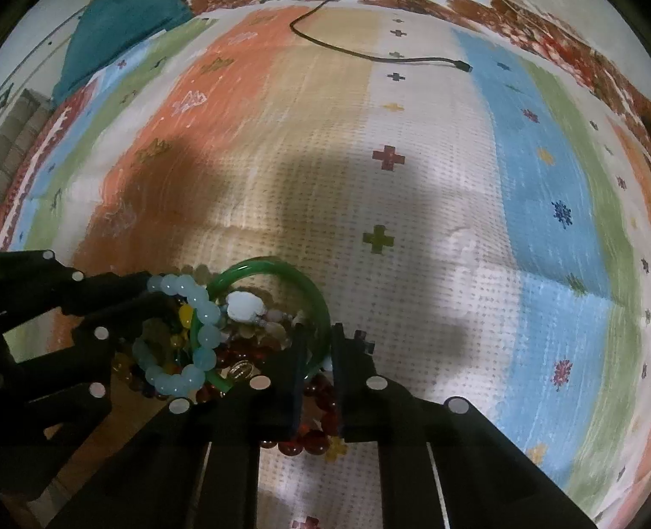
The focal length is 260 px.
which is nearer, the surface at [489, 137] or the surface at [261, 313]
The surface at [261, 313].
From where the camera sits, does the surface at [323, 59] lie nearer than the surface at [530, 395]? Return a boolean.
False
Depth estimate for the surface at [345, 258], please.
0.135 m.
